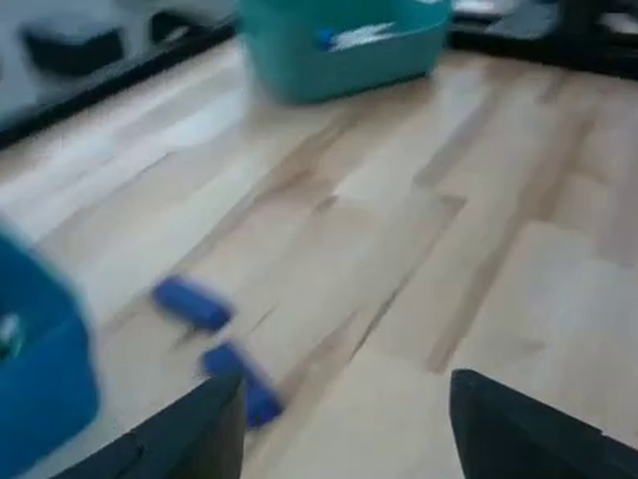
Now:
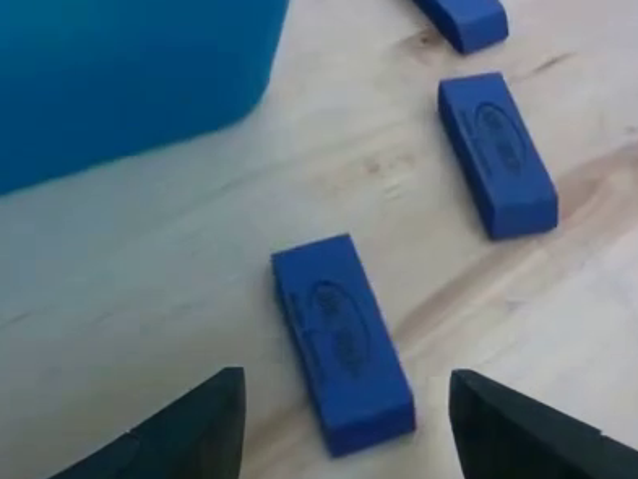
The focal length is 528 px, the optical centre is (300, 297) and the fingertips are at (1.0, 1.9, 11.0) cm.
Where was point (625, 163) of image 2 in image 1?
[316, 358]
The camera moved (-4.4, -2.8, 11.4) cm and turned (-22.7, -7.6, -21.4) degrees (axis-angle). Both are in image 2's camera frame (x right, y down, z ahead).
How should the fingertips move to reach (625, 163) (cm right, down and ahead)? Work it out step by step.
In image 1: (316, 358)
Lens distortion: small
Corrected for the turn = (316, 358) rotated by (22.7, 7.6, 21.4) degrees = (403, 164)
Disparity in x = 403 − 625 = -222 px
Pixels from centre = 403 − 300 = 103 px
Depth = (focal length × move right − pixels from centre × move ahead) / disparity = (528 × (-4.4) − 103 × 11.4) / (-222) = (-2323.2 − 1174.2) / (-222) = -3497.4 / (-222) = 15.8 cm
Right of the camera = (x − centre x) × depth / focal length = (625 − 300) × 15.8 / 528 = 9.7 cm
Down from the camera = (y − centre y) × depth / focal length = (163 − 297) × 15.8 / 528 = -4.0 cm
From the fingertips = (right, down, depth) − fingertips = (9.7, -4.0, 15.8) − (1.0, 1.9, 11.0) = (8.7, -5.9, 4.8) cm
If I closed now, would that point be between the fingertips? no
